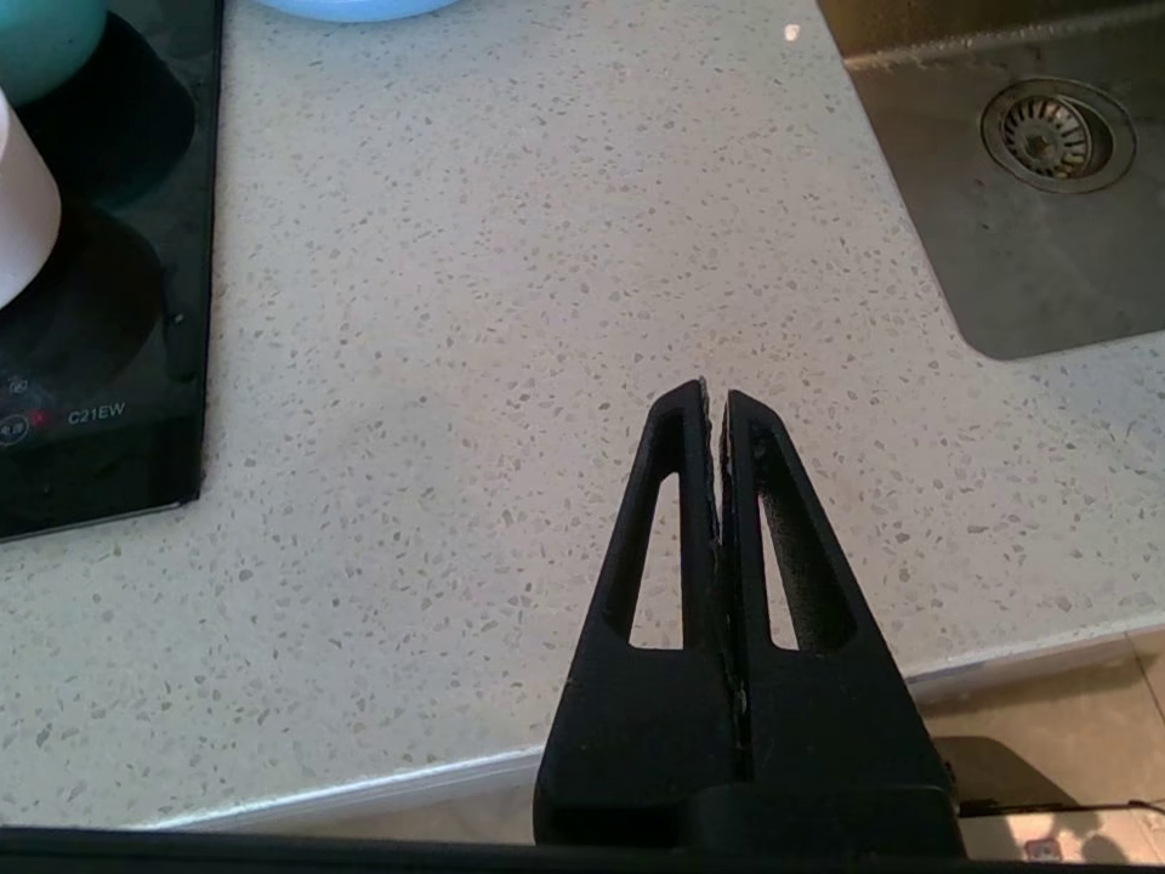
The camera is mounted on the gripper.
For the drain located at (1055, 125) to have a smaller x coordinate than the black induction hob located at (24, 420), which way must the x-axis increase across the image: left or right? Answer: left
If the image were flipped left-to-right, on which side of the black induction hob located at (24, 420) would the drain located at (1055, 125) be, left or right? Answer: left
